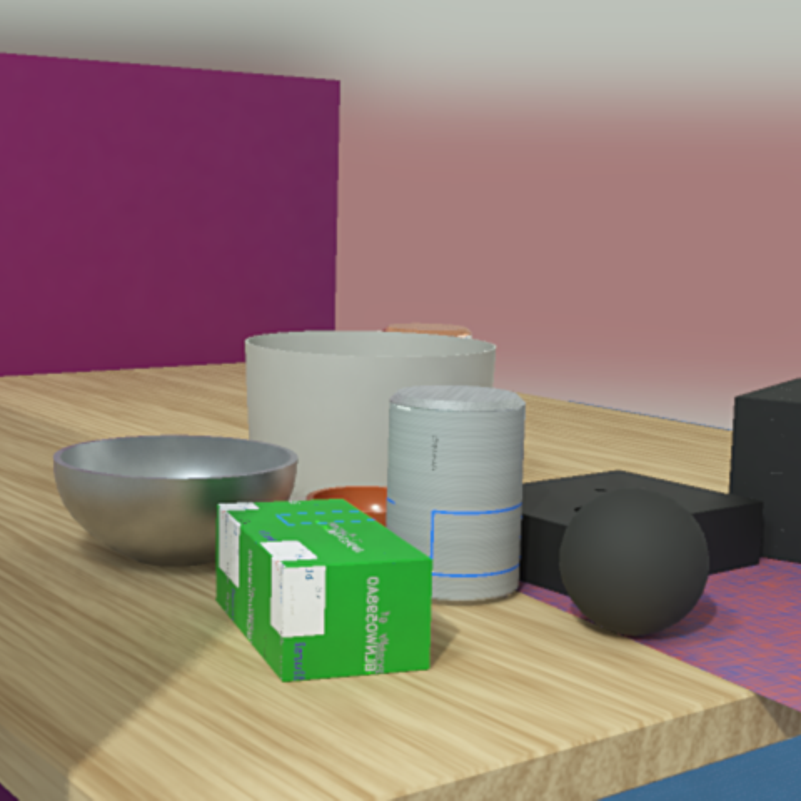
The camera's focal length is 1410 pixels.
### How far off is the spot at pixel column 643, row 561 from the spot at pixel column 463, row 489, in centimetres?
10.8

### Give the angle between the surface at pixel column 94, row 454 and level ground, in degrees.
85

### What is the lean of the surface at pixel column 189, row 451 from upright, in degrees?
6

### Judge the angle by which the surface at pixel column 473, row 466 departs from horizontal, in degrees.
90

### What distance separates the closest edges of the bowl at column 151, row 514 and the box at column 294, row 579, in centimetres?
3.0

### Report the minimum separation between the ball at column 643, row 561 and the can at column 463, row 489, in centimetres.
3.8

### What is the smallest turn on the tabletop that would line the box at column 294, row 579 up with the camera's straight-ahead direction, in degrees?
21

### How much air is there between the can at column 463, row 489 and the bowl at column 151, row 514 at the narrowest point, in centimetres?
6.2

